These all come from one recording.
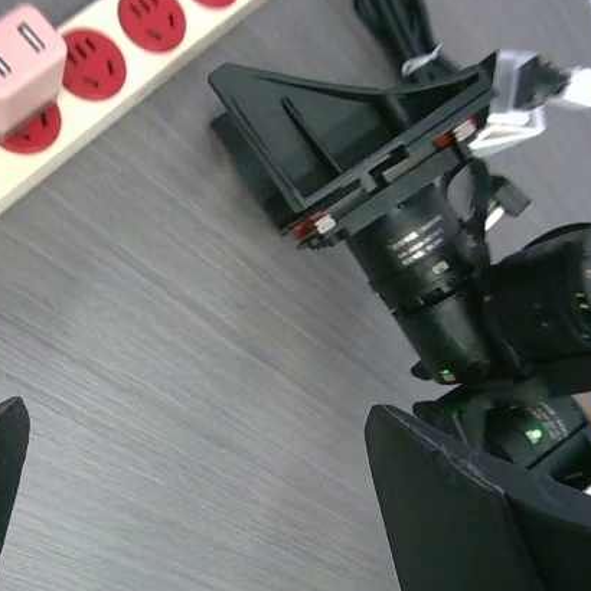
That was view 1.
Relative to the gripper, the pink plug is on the left.
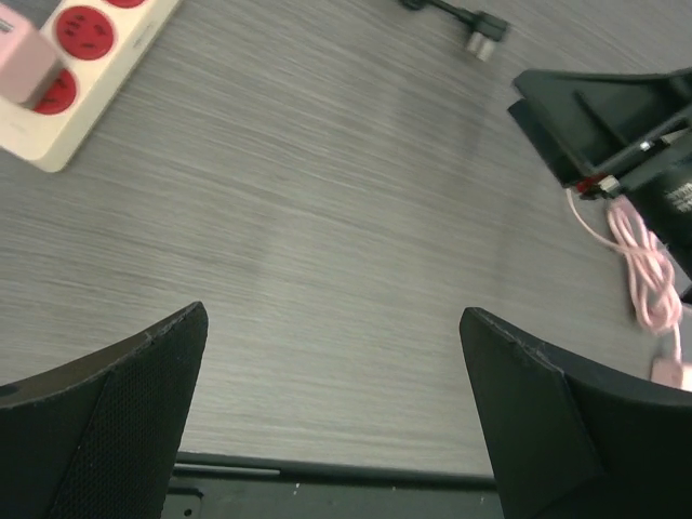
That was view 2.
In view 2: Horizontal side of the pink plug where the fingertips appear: right
